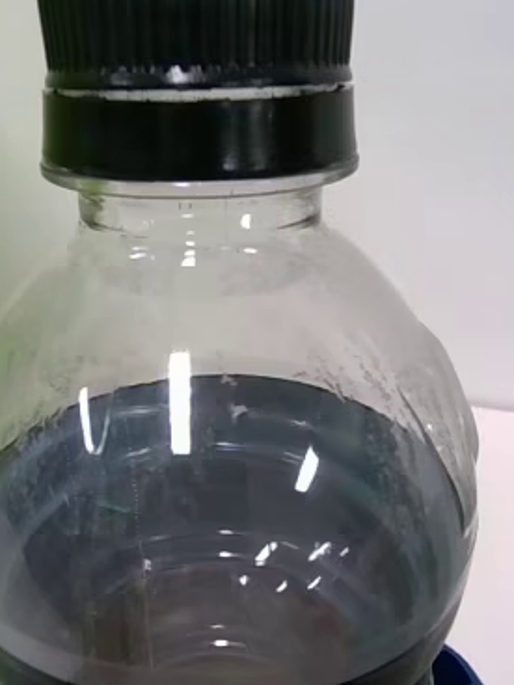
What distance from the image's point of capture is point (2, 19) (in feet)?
0.964

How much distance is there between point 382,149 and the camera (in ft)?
1.075

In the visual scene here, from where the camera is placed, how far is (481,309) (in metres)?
0.372

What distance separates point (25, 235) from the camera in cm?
34.2

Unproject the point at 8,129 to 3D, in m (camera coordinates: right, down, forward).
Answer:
(-0.106, -0.091, 0.316)

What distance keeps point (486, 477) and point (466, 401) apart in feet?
0.190

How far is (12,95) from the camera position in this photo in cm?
30.9

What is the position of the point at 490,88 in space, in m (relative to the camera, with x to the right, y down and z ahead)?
(0.095, -0.103, 0.316)

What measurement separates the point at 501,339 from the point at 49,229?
0.753ft

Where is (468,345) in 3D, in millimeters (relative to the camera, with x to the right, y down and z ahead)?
(107, 2, 383)

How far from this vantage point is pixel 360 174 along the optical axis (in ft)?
1.094

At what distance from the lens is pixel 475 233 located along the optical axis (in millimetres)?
350

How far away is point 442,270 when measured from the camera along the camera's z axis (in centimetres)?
36.0

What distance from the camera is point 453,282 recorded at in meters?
0.364
